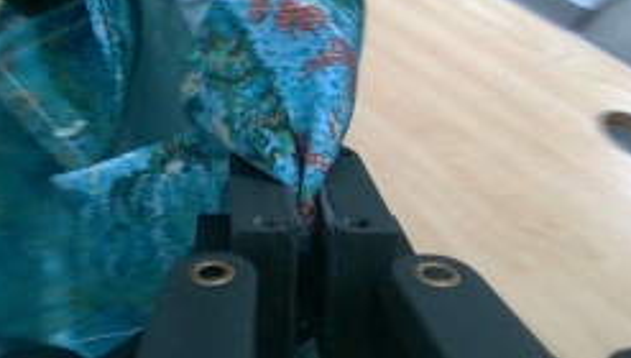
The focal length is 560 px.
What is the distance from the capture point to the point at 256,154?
0.097 m

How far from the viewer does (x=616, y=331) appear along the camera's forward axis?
31.6cm

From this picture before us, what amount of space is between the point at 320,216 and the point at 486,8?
1.557 feet

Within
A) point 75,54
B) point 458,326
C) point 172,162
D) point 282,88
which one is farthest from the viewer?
point 75,54

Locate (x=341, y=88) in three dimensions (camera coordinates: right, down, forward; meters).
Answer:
(0.004, -0.016, 0.101)

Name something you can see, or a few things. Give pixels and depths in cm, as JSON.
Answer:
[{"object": "table", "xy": [519, 180], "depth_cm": 37.5}, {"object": "teal patterned shirt", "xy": [213, 65], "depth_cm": 10.4}]

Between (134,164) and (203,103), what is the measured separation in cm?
3.7

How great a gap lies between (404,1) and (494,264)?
26.1 centimetres

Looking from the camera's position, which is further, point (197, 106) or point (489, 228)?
point (489, 228)

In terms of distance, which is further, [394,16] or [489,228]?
[394,16]

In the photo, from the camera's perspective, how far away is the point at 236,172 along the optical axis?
3.74 inches

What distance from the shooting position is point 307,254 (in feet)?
0.304

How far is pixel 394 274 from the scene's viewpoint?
7.5 centimetres

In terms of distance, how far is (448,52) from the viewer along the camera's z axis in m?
0.454

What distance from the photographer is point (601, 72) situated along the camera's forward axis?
1.574 feet

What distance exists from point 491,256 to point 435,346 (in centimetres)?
28.1

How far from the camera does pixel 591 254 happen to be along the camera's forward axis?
34.8cm

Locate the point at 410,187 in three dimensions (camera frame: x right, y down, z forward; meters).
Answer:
(0.056, 0.005, 0.350)
